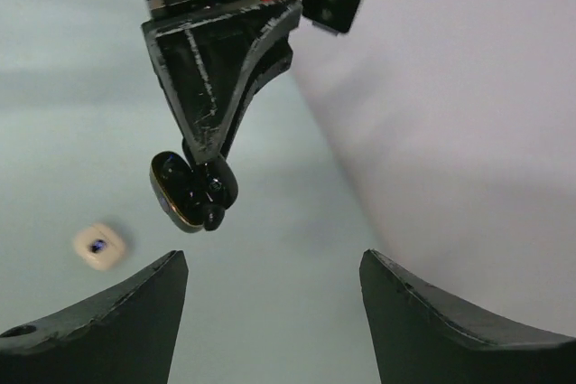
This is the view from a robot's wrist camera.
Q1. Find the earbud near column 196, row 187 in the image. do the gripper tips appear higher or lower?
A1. Lower

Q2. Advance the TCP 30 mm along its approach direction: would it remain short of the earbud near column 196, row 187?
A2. Yes

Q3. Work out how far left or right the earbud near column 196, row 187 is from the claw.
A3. Left 4.8 cm

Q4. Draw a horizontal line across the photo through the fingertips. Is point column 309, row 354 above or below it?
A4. Below

